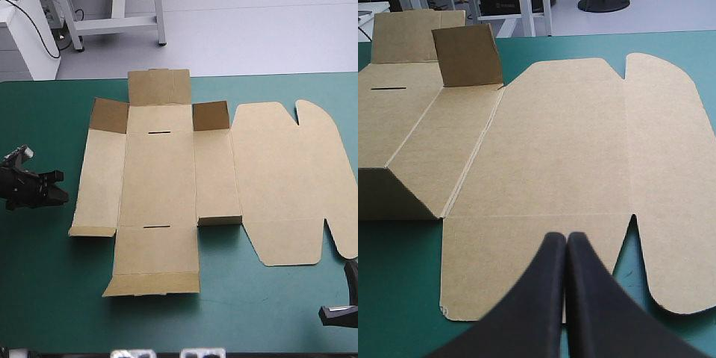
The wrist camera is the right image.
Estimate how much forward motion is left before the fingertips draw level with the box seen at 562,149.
Approx. 30.8 cm
